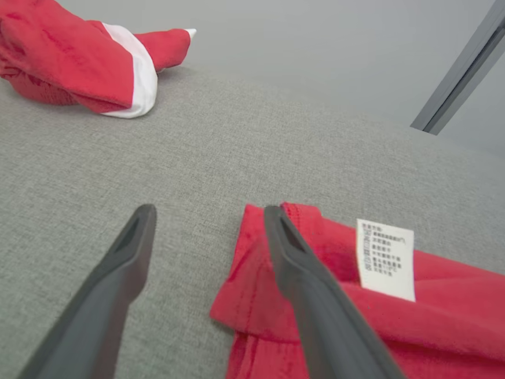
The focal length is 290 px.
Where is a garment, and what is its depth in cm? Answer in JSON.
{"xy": [73, 61], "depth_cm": 21.7}
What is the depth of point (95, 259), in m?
0.146
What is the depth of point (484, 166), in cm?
28.4
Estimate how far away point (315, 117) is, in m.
0.302
